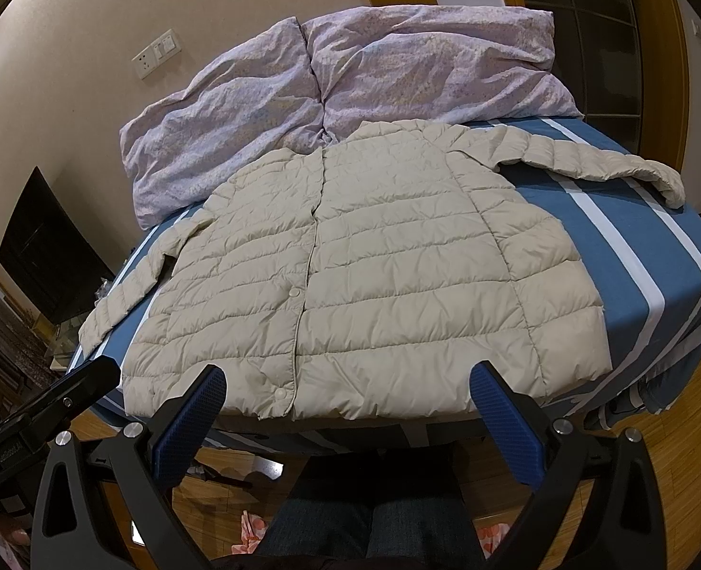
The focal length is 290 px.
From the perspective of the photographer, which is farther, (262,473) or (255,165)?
(262,473)

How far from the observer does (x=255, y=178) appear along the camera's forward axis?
1.815 feet

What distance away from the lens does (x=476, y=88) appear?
0.458m

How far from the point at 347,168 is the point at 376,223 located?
198mm

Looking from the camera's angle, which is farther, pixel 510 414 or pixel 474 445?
pixel 474 445

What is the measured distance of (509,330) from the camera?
0.195 m

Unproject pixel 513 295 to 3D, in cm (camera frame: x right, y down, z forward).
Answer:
(13.1, 0.9, 21.0)

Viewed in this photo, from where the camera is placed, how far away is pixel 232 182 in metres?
0.580

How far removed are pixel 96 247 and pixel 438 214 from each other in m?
1.328

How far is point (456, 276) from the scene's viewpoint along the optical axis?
235 millimetres

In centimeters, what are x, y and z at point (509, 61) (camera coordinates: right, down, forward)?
(34.4, -47.7, 42.2)

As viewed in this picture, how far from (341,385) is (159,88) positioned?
94.8cm

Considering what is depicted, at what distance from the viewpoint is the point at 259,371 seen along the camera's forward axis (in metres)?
0.232

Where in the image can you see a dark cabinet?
(40, 253)

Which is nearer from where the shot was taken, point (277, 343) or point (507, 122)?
point (277, 343)

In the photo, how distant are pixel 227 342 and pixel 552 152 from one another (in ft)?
1.613

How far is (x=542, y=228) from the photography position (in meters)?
0.223

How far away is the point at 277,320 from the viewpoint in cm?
26.2
